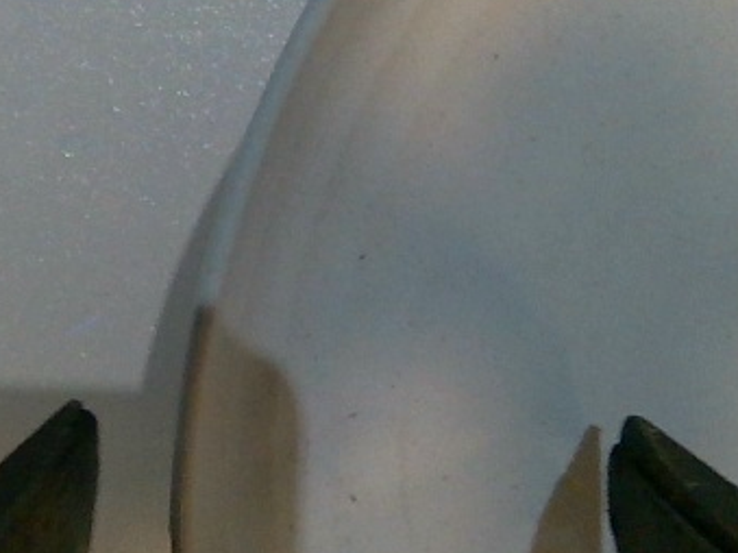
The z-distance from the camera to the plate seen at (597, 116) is one hundred seven millimetres.
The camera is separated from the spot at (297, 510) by one hundred one millimetres.
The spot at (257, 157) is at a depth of ninety-four millimetres.
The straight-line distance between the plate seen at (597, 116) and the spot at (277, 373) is forty-nine millimetres.
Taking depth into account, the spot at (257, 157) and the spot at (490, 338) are thirty-seven millimetres apart.
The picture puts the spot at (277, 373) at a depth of ninety-eight millimetres.
